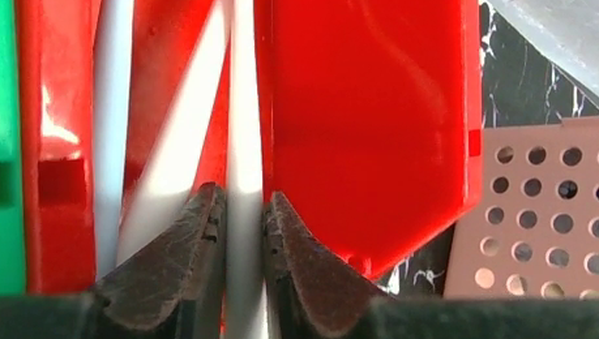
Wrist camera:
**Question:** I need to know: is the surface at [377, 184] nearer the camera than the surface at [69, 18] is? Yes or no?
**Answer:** No.

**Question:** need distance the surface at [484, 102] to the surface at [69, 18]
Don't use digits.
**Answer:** Two hundred sixty-three millimetres.

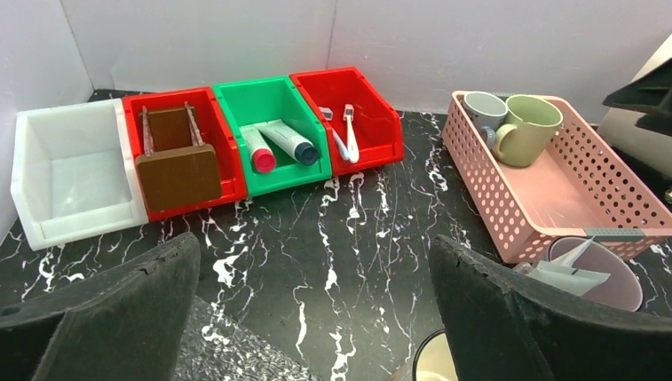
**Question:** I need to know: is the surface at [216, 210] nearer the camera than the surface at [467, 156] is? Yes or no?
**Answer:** Yes.

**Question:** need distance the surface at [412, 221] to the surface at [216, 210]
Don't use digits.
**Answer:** Two hundred sixty-six millimetres.

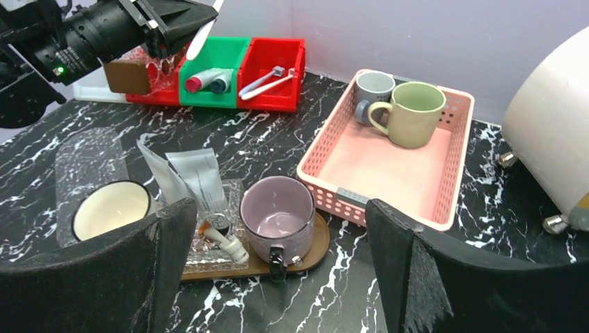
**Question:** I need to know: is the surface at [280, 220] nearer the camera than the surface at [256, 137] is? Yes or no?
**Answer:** Yes.

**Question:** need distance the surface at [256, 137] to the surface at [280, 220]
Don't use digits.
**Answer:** Two hundred eighteen millimetres.

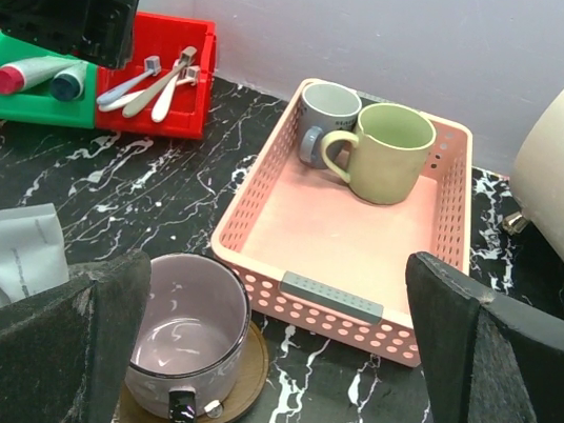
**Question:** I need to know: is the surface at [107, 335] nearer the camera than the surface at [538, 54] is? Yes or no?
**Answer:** Yes.

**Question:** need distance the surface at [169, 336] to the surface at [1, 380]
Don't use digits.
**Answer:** Two hundred ninety-four millimetres.

